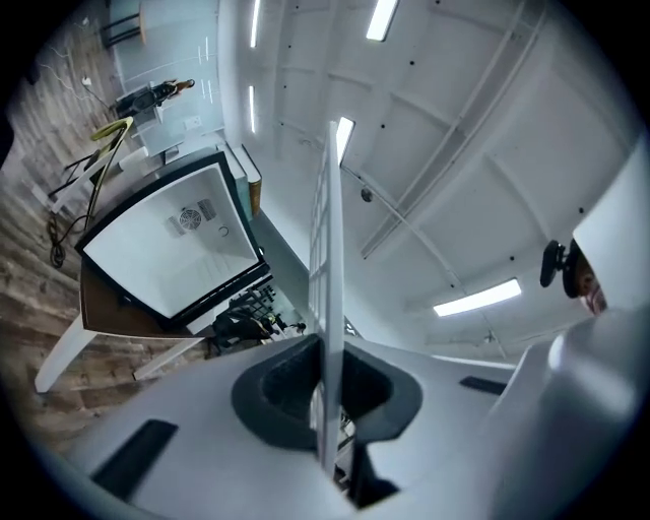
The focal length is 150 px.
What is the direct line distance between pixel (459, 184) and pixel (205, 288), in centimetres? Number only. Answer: 254.5
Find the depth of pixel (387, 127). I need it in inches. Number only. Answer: 70.7
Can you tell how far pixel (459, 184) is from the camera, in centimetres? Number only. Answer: 142.8
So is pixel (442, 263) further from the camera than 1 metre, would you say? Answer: Yes
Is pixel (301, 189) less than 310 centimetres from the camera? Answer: No
